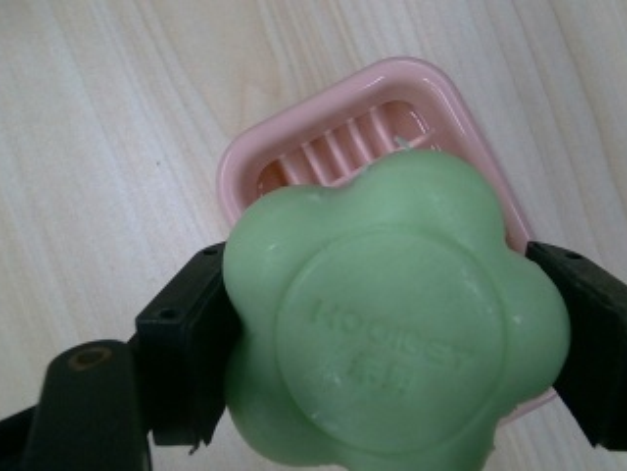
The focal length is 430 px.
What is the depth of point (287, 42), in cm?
16.6
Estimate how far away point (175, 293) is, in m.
0.07
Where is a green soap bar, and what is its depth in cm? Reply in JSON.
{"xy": [404, 318], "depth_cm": 6.6}
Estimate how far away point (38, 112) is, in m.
0.17
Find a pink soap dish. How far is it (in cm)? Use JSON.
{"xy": [306, 134], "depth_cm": 13.7}
